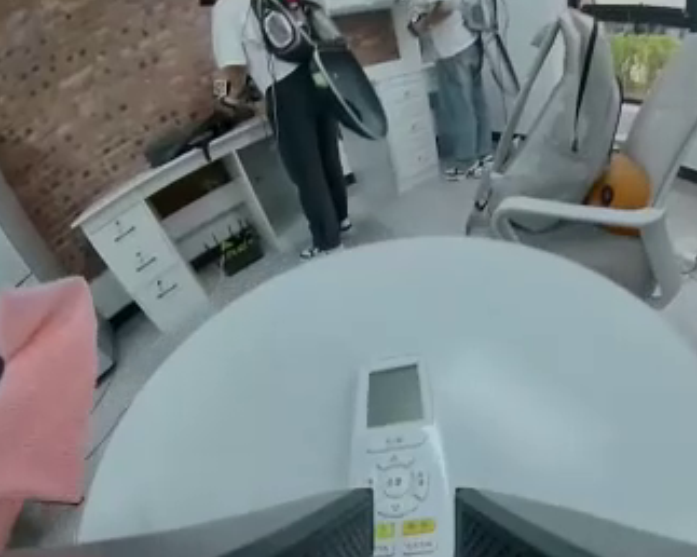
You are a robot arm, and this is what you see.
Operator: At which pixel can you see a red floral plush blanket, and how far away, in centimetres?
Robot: I can't see the red floral plush blanket here.
